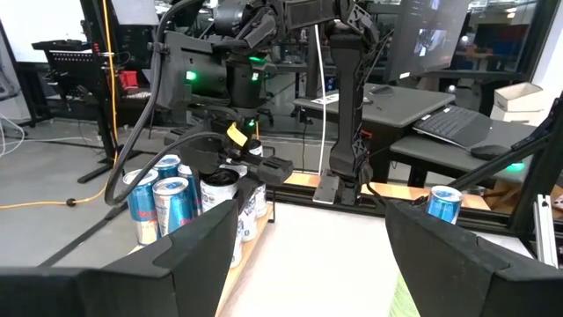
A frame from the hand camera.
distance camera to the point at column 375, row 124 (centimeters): 93.0
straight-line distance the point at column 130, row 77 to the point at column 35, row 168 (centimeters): 146.1
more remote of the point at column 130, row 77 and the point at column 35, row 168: point at column 35, row 168
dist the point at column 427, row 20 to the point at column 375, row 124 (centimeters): 35.1
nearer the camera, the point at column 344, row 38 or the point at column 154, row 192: point at column 154, row 192
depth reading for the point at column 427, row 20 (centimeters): 86.9
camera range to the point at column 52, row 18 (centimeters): 319.1
